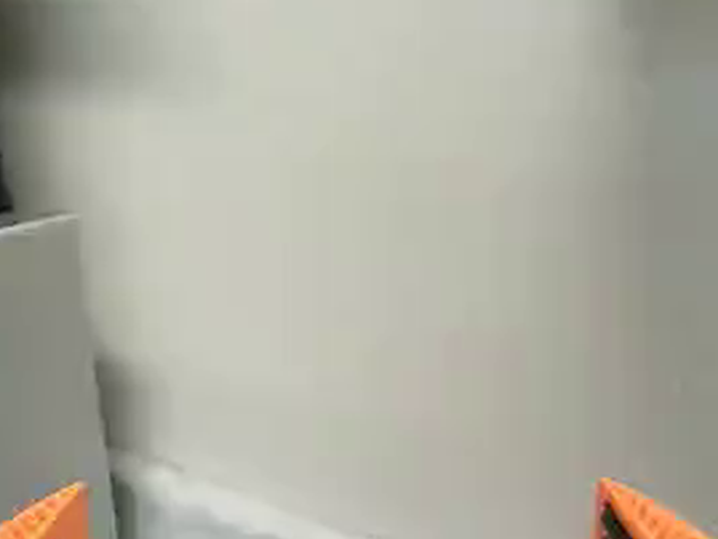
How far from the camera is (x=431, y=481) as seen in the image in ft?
1.36

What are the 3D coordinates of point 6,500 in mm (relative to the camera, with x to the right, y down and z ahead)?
(-217, 142, 368)

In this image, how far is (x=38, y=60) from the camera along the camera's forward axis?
18.41 inches

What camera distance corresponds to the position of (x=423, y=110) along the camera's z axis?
0.36 metres

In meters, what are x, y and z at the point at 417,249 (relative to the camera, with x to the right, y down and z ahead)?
(0.034, -0.010, 0.381)

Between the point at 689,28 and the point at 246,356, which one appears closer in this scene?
the point at 689,28

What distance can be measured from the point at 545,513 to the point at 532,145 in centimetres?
22.1

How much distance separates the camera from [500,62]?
13.39 inches

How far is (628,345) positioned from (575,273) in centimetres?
4.8

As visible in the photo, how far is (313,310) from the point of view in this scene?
16.62 inches

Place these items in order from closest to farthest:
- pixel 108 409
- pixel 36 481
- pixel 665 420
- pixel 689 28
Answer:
pixel 689 28 < pixel 665 420 < pixel 36 481 < pixel 108 409

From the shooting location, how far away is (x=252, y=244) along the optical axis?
42.9 centimetres

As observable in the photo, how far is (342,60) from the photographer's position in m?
0.37

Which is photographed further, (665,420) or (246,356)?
(246,356)

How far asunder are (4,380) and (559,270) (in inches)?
12.66

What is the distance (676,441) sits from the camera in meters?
0.34

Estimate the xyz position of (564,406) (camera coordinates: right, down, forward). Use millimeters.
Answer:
(118, 81, 365)

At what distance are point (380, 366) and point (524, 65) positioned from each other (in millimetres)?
193

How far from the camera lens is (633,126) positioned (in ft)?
1.05

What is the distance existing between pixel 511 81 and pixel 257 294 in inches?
8.21

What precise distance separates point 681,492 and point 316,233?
26.1 cm

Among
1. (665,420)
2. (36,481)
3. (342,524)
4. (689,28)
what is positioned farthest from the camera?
(342,524)

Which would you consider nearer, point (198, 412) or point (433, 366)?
point (433, 366)
